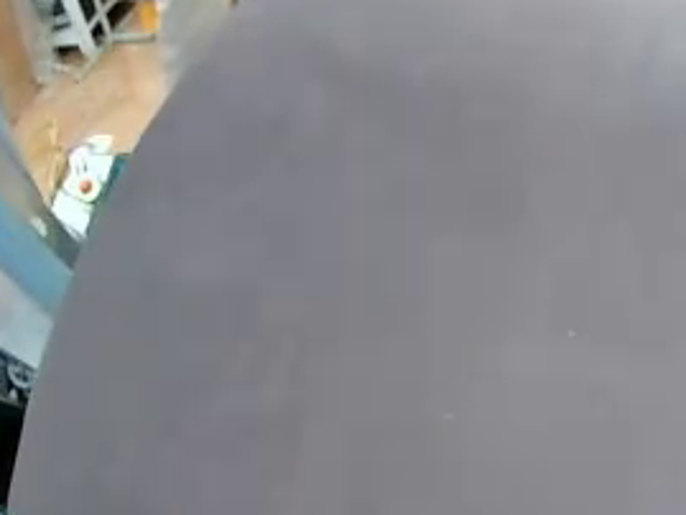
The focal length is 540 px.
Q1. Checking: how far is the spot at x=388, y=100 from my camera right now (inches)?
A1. Its depth is about 19.8 inches.

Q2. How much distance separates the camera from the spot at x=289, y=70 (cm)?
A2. About 54.1 centimetres from the camera.

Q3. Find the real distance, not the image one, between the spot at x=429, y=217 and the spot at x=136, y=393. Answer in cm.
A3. Estimated: 27.1 centimetres.

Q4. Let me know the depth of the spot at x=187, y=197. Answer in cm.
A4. 47.4 centimetres.

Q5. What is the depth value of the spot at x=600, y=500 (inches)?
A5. 12.0 inches or so.

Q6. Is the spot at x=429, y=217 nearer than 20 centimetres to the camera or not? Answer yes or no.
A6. No

